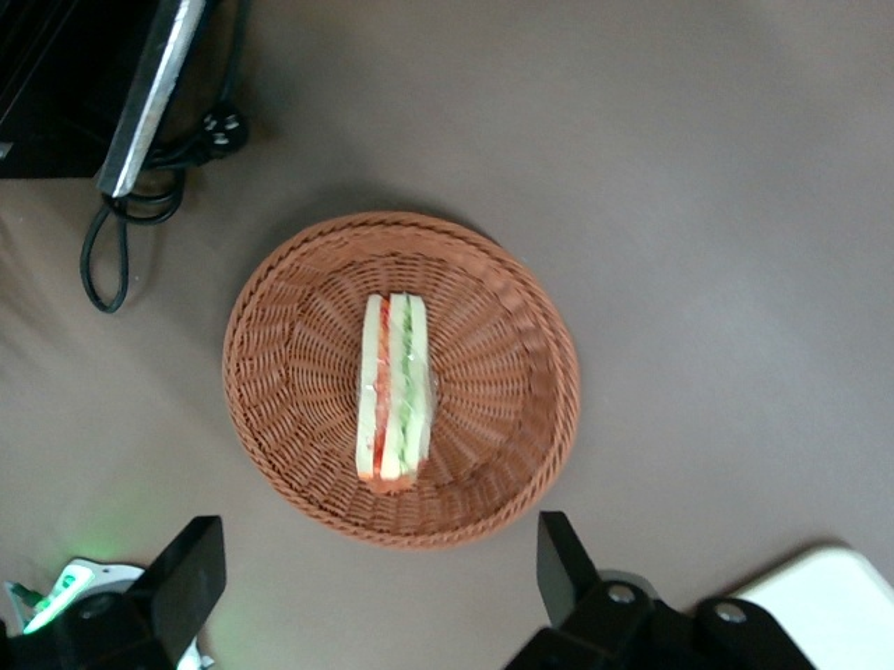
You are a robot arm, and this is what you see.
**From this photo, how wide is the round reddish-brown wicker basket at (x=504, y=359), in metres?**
That'd be about 0.289 metres.

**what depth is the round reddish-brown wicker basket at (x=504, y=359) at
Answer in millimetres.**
Depth: 459 millimetres.

